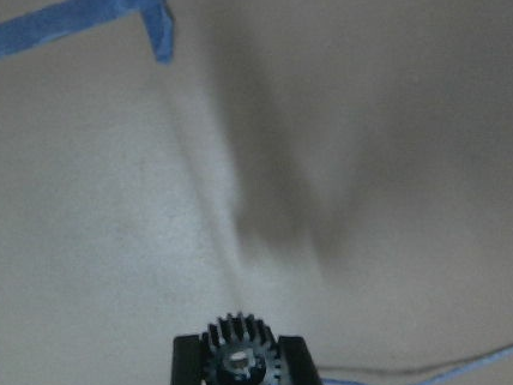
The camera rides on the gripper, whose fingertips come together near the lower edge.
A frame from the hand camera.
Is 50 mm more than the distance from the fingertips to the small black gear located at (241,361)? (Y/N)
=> Y.
